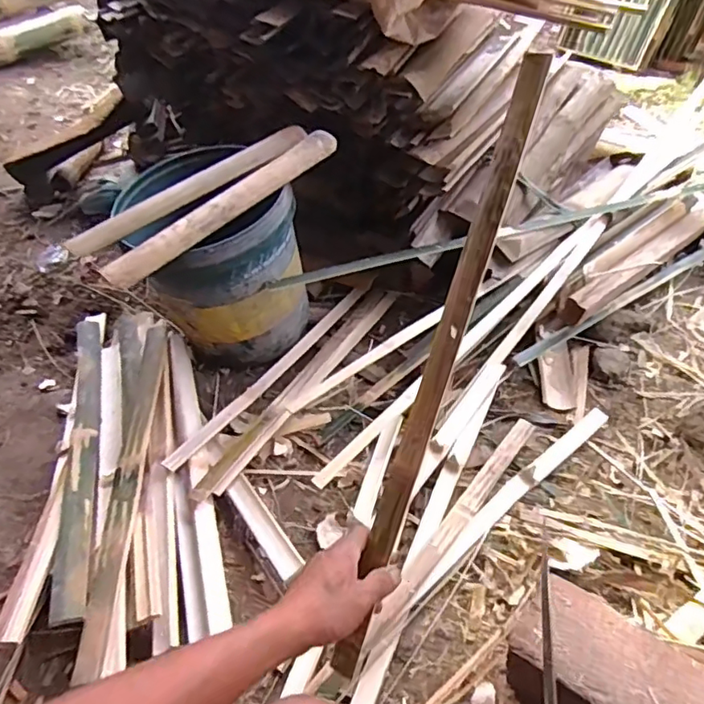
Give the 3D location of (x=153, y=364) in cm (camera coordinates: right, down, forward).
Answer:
(-35.8, 2.2, 100.7)

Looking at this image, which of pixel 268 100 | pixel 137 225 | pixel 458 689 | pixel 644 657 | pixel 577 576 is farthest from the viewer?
pixel 268 100

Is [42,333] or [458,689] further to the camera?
[42,333]

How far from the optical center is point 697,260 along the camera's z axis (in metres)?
1.312

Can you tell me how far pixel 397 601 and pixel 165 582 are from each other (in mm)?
319

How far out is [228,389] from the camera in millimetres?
1088

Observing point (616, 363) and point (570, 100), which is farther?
point (570, 100)

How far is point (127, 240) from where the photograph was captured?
901 millimetres

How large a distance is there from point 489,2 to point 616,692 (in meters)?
1.168

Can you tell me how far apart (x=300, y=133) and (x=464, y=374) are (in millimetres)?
547

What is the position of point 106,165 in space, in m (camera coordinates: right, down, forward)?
(-0.747, -0.566, 1.701)

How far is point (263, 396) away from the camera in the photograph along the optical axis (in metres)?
1.069

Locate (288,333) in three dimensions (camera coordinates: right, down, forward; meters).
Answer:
(-0.128, -0.036, 1.121)

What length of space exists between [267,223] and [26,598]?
0.638 m

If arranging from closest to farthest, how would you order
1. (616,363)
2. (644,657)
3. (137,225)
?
(644,657)
(137,225)
(616,363)

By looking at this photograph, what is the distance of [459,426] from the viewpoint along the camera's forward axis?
0.961m

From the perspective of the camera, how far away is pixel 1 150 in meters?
1.815

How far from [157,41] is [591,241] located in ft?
3.443

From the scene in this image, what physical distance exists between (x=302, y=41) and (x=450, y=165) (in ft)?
1.232

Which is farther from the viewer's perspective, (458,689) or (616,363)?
(616,363)

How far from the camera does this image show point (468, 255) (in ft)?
1.706

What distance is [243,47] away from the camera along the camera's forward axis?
1164 mm

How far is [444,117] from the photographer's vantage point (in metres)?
1.100
